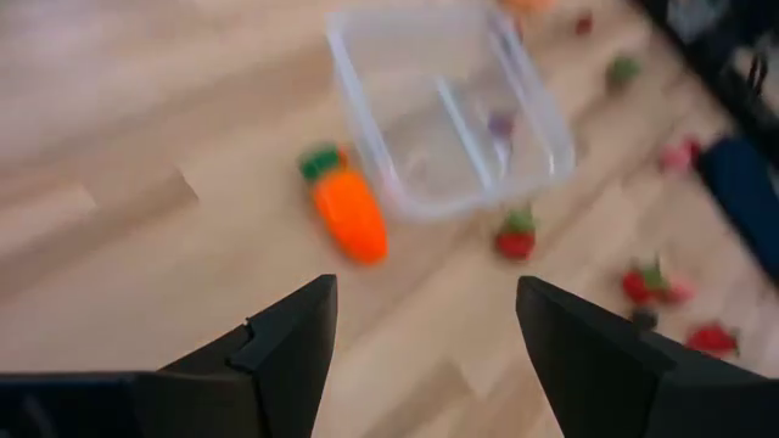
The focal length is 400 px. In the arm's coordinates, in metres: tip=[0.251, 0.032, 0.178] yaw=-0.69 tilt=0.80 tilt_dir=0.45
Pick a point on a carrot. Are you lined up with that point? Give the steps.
Carrot: at (345, 201)
Going straight down, the gripper lands at: (292, 343)
Gap right in the image: about 0.025 m
Gap up in the image: about 0.106 m
Image right, in the arm's axes = (cos(yaw), sin(yaw)) = (cos(-0.69), sin(-0.69)) = (0.771, -0.637)
Image up, in the arm's axes = (-sin(yaw), cos(yaw)) = (0.637, 0.771)
Move = gap right * image right + gap up * image up = 0.025 * (0.771, -0.637) + 0.106 * (0.637, 0.771) = (0.087, 0.066) m
Target = tip + move = (0.251, 0.032) + (0.087, 0.066) = (0.338, 0.098) m
Distance to move = sqrt(0.087^2 + 0.066^2) = 0.109 m
Lined up (within 0.02 m)? 0.109 >= 0.02, so no
